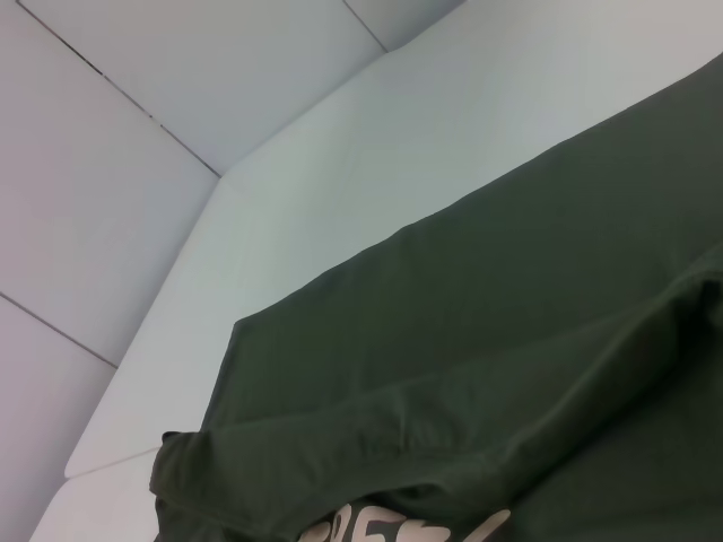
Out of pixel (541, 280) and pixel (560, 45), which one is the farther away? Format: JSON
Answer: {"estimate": "pixel (560, 45)"}
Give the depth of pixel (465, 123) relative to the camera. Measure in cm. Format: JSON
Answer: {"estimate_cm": 64.6}
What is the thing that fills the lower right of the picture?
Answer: Dark green fabric, probably a shirt
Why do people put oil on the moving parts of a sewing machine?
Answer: Oil reduces friction and wear so the parts move smoothly.
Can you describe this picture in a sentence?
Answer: A dark green piece of clothing or fabric, partly folded and with pale lettering near the bottom edge, lies on a white surface beside pale panels with thin dark seams.
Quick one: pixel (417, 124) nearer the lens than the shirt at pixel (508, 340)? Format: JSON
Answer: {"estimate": false}
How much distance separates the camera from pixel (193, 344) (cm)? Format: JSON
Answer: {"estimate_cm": 79.9}
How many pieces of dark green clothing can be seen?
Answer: One
